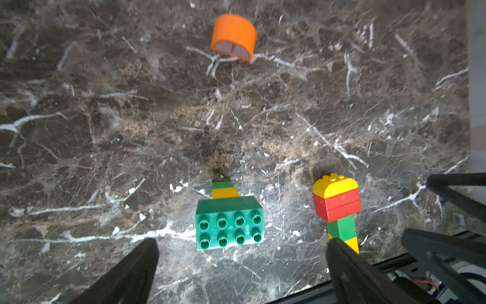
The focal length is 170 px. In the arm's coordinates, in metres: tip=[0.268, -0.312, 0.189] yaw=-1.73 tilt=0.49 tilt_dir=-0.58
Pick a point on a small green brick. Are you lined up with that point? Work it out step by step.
Small green brick: at (218, 185)
Going straight down, the gripper lands at: (225, 206)
Error right in the picture ≈ 0.001 m
Error up in the picture ≈ 0.000 m
Picture right, in the arm's axes = (cos(yaw), sin(yaw)) = (cos(-1.73), sin(-1.73)) = (-0.159, -0.987)
Picture up, in the arm's axes = (-sin(yaw), cos(yaw)) = (0.987, -0.159)
Move = error right × picture right + error up × picture up = 0.001 × (-0.159, -0.987) + 0.000 × (0.987, -0.159) = (0.000, -0.001) m
Target = tip + move = (0.268, -0.312) + (0.000, -0.001) = (0.268, -0.313) m
Length of the move = √(0.000² + (-0.001)²) = 0.001 m
Lined up (within 0.02 m)? 0.001 < 0.02, so yes
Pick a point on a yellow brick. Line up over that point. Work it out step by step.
Yellow brick: at (231, 191)
Going straight down, the gripper lands at: (225, 206)
Error right in the picture ≈ 0.015 m
Error up in the picture ≈ -0.001 m
Picture right, in the arm's axes = (cos(yaw), sin(yaw)) = (cos(-1.73), sin(-1.73)) = (-0.159, -0.987)
Picture up, in the arm's axes = (-sin(yaw), cos(yaw)) = (0.987, -0.159)
Move = error right × picture right + error up × picture up = 0.015 × (-0.159, -0.987) + (-0.001) × (0.987, -0.159) = (-0.003, -0.015) m
Target = tip + move = (0.268, -0.312) + (-0.003, -0.015) = (0.265, -0.327) m
Length of the move = √((-0.003)² + (-0.015)²) = 0.015 m
Already lined up (within 0.02 m)? 0.015 < 0.02, so yes
